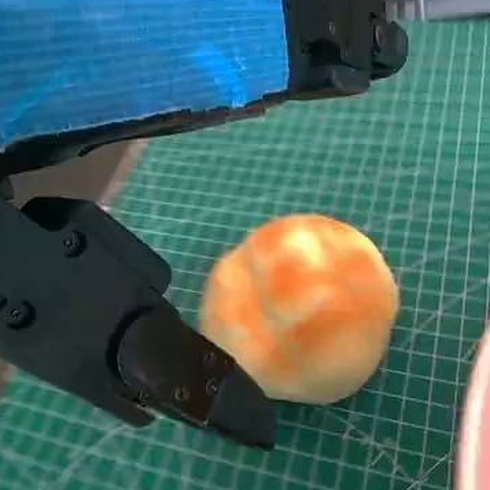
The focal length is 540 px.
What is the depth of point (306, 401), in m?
0.196
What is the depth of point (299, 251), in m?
0.197
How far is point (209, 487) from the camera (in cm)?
20.0
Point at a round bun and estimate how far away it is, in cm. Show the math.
Location: (297, 304)
Opposite edges: (241, 242), (374, 372)
Apparent size = √((374 - 241)² + (372 - 242)²) = 186 px
Actual size ≈ 6.8 cm
Distance from the camera = focal length × actual size / apparent size = 540 × 6.8 / 186 = 19.7 cm
